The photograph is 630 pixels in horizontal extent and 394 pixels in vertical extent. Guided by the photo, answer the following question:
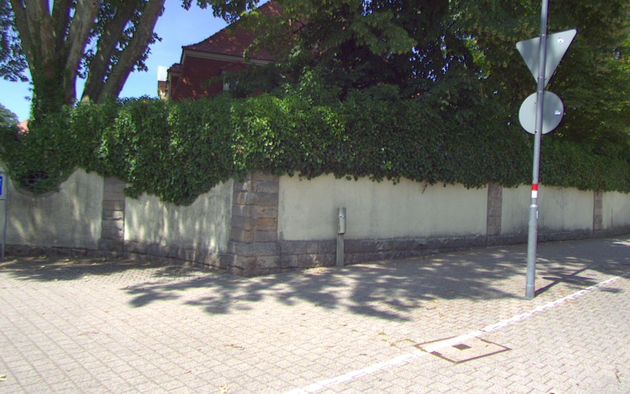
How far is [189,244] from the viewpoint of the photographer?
31.4 feet

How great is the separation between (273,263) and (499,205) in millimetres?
6438

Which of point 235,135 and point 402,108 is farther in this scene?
point 402,108

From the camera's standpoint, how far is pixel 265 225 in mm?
8274

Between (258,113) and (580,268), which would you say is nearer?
(258,113)

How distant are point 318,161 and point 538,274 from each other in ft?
13.9

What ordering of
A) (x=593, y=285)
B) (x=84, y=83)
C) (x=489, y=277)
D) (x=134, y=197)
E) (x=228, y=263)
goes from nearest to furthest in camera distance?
(x=593, y=285) → (x=489, y=277) → (x=228, y=263) → (x=134, y=197) → (x=84, y=83)

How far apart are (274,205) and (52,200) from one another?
584 cm

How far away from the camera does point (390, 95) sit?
9.80 metres

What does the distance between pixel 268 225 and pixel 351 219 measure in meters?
1.84

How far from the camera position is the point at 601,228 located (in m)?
15.4

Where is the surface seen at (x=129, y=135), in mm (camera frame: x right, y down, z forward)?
(-3948, -1270, 10104)

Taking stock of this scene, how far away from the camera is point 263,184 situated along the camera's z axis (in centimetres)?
824

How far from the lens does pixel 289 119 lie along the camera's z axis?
27.3 ft

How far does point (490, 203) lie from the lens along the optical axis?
38.4 feet

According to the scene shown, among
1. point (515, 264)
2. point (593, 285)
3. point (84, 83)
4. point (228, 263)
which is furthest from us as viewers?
point (84, 83)

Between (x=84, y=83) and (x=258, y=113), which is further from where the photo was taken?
(x=84, y=83)

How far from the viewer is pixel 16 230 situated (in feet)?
35.4

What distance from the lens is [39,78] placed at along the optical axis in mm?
12957

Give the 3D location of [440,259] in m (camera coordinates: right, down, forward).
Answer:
(2.55, 1.22, 9.80)

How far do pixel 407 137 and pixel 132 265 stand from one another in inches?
235

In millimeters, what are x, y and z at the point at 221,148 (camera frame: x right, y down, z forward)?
(-1635, -821, 8349)

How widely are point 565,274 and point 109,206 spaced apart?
923 cm
